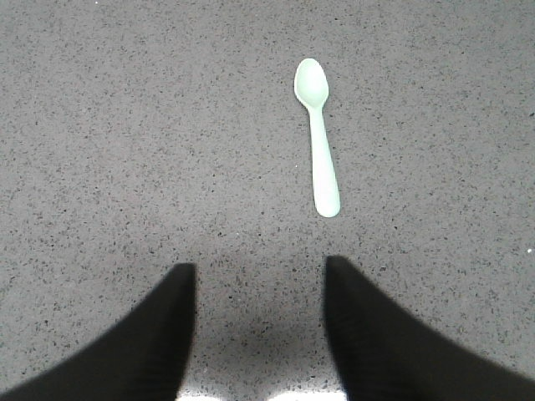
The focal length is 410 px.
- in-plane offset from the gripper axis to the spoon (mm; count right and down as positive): 55, -11
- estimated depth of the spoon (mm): 395
